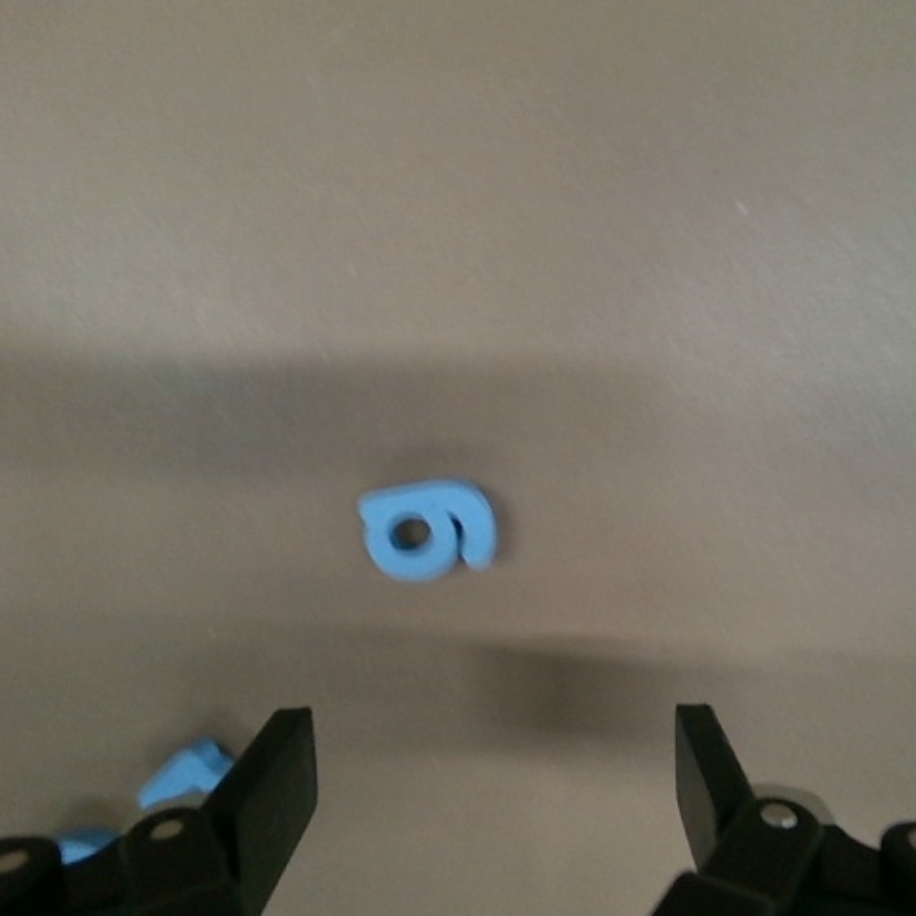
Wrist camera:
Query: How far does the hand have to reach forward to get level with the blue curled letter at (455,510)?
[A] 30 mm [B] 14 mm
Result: A
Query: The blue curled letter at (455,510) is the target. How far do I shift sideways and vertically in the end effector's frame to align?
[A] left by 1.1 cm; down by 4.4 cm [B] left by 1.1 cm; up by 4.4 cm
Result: B
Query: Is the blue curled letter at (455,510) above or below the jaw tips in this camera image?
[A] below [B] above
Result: B
